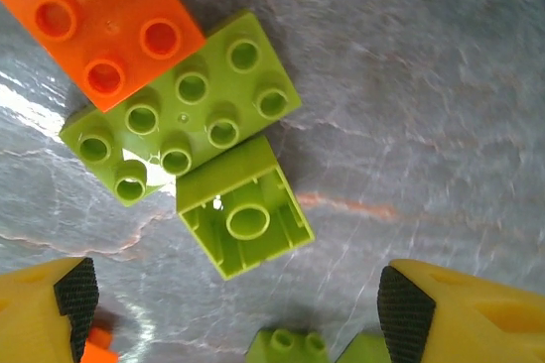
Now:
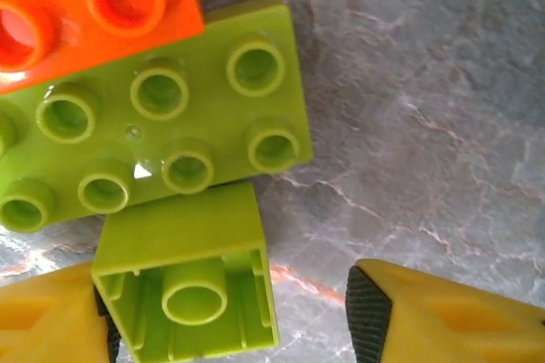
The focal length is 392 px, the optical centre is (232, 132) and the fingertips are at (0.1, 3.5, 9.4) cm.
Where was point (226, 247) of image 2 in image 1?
[255, 172]
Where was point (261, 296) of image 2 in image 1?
[290, 204]
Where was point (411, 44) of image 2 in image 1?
[345, 8]
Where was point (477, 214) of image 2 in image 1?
[447, 114]
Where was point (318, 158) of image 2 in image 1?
[310, 104]
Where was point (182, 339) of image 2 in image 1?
[248, 250]
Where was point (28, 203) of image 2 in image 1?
[132, 181]
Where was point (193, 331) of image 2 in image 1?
[254, 243]
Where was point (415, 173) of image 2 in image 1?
[385, 95]
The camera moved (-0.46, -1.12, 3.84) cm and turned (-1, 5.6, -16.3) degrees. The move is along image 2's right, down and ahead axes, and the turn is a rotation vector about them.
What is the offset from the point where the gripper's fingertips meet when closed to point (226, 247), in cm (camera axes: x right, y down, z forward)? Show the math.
Match in image 1: (255, 172)
Lens distortion: small
Without the rotation = (255, 172) rotated by (1, -5.6, 16.3) degrees = (206, 165)
Parallax in y = 165 − 247 = -82 px
Pixels from centre = 165 − 132 = 33 px
Depth = (focal length × move down − pixels from centre × move ahead) / parallax = (392 × (-1.12) − 33 × 3.84) / (-82) = (-439.04 − 126.72) / (-82) = -565.76 / (-82) = 6.9 cm
Right of the camera = (x − centre x) × depth / focal length = (226 − 232) × 6.9 / 392 = -0.1 cm
Down from the camera = (y − centre y) × depth / focal length = (247 − 132) × 6.9 / 392 = 2.0 cm
Offset = (right, down, depth) − fingertips = (-0.1, 2.0, 6.9) − (0.1, 3.5, 9.4) = (-0.2, -1.5, -2.5) cm
Is that point where the fingertips would close? no
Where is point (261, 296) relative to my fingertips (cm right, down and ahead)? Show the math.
Match in image 1: (290, 204)
Lens distortion: small
Without the rotation = (290, 204) rotated by (1, -5.6, 16.3) degrees = (230, 204)
Parallax in y = 204 − 296 = -92 px
Pixels from centre = 204 − 132 = 72 px
Depth = (focal length × move down − pixels from centre × move ahead) / parallax = (392 × (-1.12) − 72 × 3.84) / (-92) = (-439.04 − 276.48) / (-92) = -715.52 / (-92) = 7.8 cm
Right of the camera = (x − centre x) × depth / focal length = (261 − 232) × 7.8 / 392 = 0.6 cm
Down from the camera = (y − centre y) × depth / focal length = (296 − 132) × 7.8 / 392 = 3.3 cm
Offset = (right, down, depth) − fingertips = (0.6, 3.3, 7.8) − (0.1, 3.5, 9.4) = (0.5, -0.2, -1.6) cm
Is that point where the fingertips would close? yes
